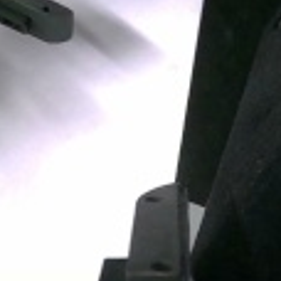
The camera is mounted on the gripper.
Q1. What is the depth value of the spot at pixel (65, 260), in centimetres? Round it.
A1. 26 centimetres.

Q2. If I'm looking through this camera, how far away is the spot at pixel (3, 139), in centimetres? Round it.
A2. Estimated at 33 centimetres.

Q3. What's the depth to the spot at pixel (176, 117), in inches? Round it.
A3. Maybe 10 inches.

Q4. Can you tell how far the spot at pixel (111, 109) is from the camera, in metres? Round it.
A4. That's 0.29 metres.

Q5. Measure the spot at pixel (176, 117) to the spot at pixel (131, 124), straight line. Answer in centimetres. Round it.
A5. roughly 3 centimetres

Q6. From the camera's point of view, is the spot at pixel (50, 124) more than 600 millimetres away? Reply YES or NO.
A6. NO

